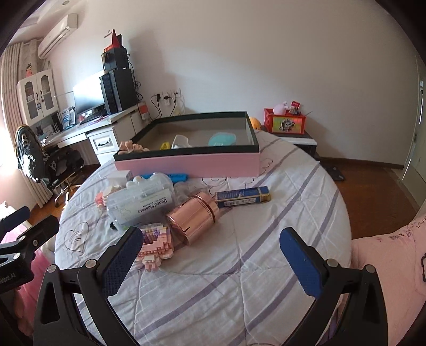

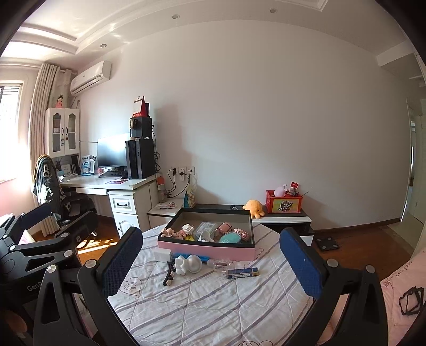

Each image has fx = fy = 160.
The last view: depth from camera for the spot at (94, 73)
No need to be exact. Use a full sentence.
Seen from the camera, the spot at (94, 73) lies at a depth of 141 cm.

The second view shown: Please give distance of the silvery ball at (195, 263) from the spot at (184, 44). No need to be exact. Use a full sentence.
The distance separating the silvery ball at (195, 263) and the spot at (184, 44) is roughly 206 cm.

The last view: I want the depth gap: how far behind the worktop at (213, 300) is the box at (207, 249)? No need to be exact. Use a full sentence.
Subtracting the depth of the worktop at (213, 300) from that of the box at (207, 249) gives 14 cm.

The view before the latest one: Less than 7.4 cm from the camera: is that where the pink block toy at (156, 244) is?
Nope.

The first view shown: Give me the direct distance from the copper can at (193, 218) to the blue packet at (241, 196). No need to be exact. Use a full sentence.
The 3D distance between the copper can at (193, 218) and the blue packet at (241, 196) comes to 8 cm.

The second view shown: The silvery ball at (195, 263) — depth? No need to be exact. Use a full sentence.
The distance between the lens and the silvery ball at (195, 263) is 37 cm.

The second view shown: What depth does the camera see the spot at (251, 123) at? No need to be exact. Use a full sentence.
The picture puts the spot at (251, 123) at a depth of 148 cm.

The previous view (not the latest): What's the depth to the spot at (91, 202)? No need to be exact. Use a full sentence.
The camera depth at the spot at (91, 202) is 26 cm.

